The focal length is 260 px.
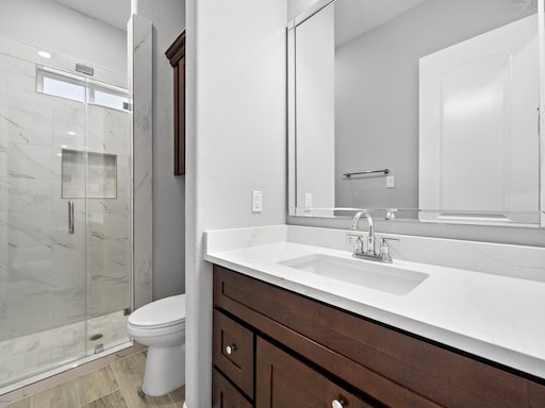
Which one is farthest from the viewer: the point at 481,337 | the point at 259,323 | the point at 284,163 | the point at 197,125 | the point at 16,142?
the point at 16,142

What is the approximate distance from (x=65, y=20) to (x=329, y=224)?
327 centimetres

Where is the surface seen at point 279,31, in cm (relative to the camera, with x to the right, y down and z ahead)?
(4, -106, 156)

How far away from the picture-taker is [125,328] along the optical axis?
81.0 inches

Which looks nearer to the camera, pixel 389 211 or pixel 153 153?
pixel 389 211

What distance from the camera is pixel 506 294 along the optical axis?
2.42 feet

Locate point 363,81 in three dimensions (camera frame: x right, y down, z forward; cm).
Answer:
(45, -63, 133)

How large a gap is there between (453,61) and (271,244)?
116cm

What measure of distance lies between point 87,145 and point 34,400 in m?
1.84

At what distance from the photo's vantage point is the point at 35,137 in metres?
2.01

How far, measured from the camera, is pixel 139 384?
1553 mm

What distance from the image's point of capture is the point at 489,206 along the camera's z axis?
100 centimetres

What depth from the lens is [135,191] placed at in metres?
2.03

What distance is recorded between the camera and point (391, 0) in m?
1.23

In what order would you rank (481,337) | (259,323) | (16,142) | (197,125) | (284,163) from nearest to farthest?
(481,337) → (259,323) → (197,125) → (284,163) → (16,142)

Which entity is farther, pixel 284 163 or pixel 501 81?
pixel 284 163

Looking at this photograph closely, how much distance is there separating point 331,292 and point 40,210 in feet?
8.23

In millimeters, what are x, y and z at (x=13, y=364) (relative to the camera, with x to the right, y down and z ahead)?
(-1713, 1061, 1616)

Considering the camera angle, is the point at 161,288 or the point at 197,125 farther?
the point at 161,288

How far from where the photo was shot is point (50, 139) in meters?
2.06

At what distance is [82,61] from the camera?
205 centimetres

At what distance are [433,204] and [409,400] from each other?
77 centimetres

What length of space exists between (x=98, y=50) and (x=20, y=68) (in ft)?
3.18
